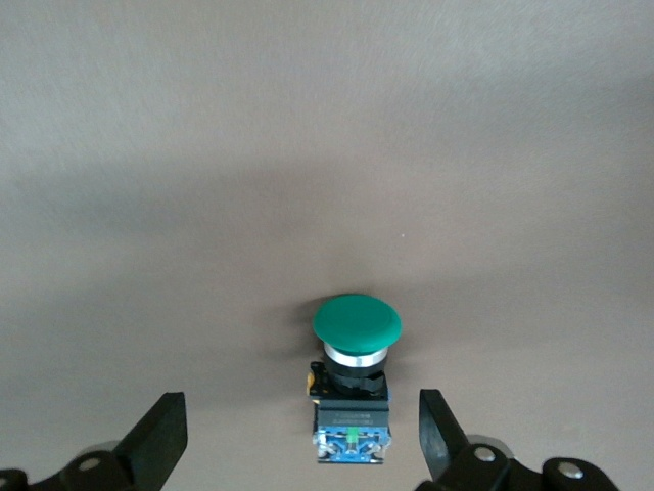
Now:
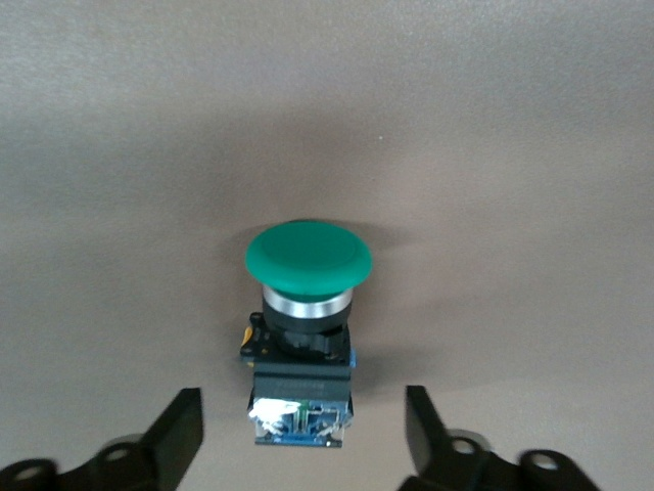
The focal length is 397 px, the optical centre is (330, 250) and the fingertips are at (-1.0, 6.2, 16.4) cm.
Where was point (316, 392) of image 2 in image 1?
[364, 421]
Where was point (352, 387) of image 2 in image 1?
[390, 415]
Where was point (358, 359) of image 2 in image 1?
[390, 395]
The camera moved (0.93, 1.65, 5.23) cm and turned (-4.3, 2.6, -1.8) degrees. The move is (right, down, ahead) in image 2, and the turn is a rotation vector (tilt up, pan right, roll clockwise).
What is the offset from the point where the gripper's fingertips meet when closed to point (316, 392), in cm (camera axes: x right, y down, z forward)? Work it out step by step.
In image 1: (364, 421)
Lens distortion: small
Without the rotation = (364, 421) rotated by (4.3, -2.6, 1.8) degrees = (340, 387)
Disparity in x = 340 − 316 = 24 px
Pixels from centre = 340 − 330 = 10 px
Depth = (focal length × move right − pixels from centre × move ahead) / disparity = (397 × 0.93 − 10 × 5.23) / 24 = (369.21 − 52.3) / 24 = 316.91 / 24 = 13.2 cm
Right of the camera = (x − centre x) × depth / focal length = (316 − 330) × 13.2 / 397 = -0.5 cm
Down from the camera = (y − centre y) × depth / focal length = (392 − 250) × 13.2 / 397 = 4.7 cm
Offset = (right, down, depth) − fingertips = (-0.5, 4.7, 13.2) − (-1.0, 6.2, 16.4) = (0.5, -1.5, -3.2) cm
Between the fingers? maybe
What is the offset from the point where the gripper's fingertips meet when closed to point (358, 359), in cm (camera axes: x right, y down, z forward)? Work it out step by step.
In image 1: (390, 395)
Lens distortion: small
Without the rotation = (390, 395) rotated by (4.3, -2.6, 1.8) degrees = (366, 363)
Disparity in x = 366 − 358 = 8 px, too small to triangulate
Depth ≈ 16.3 cm
Right of the camera = (x − centre x) × depth / focal length = (358 − 330) × 16.3 / 397 = 1.1 cm
Down from the camera = (y − centre y) × depth / focal length = (359 − 250) × 16.3 / 397 = 4.5 cm
Offset = (right, down, depth) − fingertips = (1.1, 4.5, 16.3) − (-1.0, 6.2, 16.4) = (2.1, -1.7, -0.1) cm
Between the fingers? maybe
